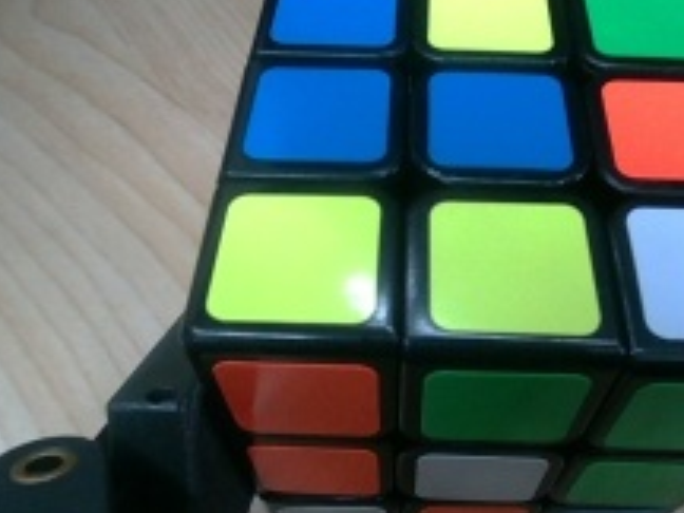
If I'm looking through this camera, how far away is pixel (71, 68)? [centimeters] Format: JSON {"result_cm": 18.4}
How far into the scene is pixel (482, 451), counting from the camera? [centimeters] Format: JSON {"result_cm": 6.5}
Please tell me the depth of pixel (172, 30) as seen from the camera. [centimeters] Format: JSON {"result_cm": 19.1}
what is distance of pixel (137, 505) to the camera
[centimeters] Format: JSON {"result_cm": 6.2}
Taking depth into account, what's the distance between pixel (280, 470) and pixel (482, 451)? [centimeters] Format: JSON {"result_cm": 2.2}
